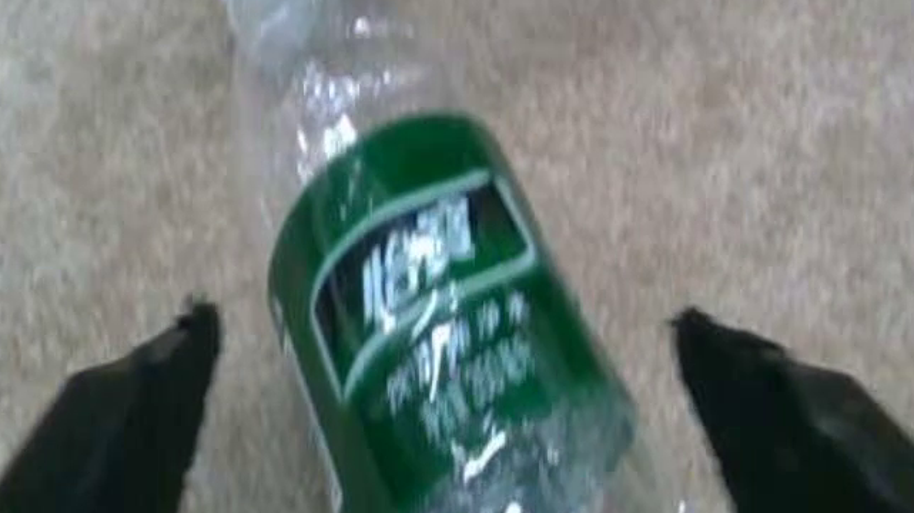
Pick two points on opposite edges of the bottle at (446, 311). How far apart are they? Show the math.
True span ~ 4.6 cm
Endpoints: (299, 382), (552, 262)
Span in the image = sqrt((552 - 299)**2 + (382 - 262)**2) = 280 px
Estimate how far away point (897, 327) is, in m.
0.196
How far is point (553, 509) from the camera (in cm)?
10.3
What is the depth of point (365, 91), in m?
0.132
